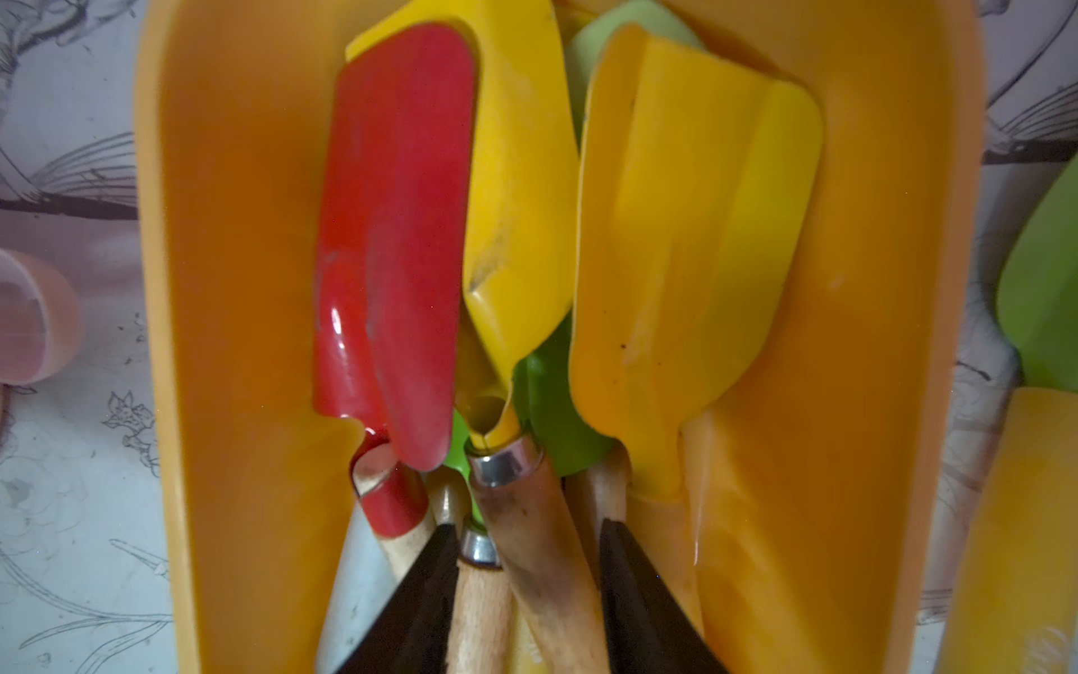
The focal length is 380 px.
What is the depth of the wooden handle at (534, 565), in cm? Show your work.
Real size ≈ 1.9 cm
Edges: (508, 576), (581, 546)
Size in the image = √((581 − 508)² + (576 − 546)²) = 79 px
Depth = focal length × real size ÷ size in the image = 380 × 1.9 ÷ 79 = 9.1 cm
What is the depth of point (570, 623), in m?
0.089
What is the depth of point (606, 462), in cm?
10.5
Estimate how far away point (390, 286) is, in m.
0.084
